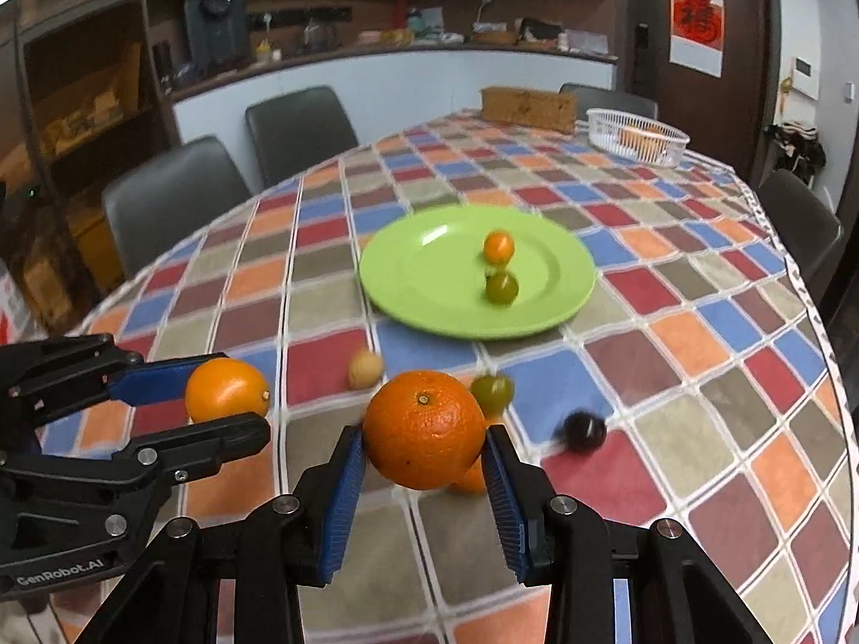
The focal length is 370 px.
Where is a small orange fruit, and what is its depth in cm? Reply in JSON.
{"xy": [423, 426], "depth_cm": 10.4}
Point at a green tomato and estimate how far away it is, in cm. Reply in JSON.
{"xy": [493, 391], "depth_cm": 22.2}
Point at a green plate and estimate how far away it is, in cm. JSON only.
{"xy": [423, 267], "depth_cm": 35.4}
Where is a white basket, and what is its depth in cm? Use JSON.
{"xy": [633, 137], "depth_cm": 62.4}
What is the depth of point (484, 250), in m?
0.346
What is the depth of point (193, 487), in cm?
20.0
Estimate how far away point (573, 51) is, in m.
1.393
